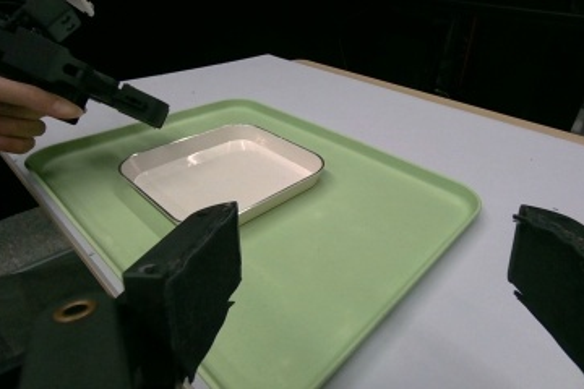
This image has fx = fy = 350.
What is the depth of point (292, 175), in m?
0.354
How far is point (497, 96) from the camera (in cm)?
179.5
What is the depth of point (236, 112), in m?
0.493
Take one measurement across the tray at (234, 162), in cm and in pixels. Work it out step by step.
Physical size ≈ 15.5 cm
Edges: (150, 200), (308, 150)
Apparent size = √((308 - 150)² + (200 - 150)²) = 166 px
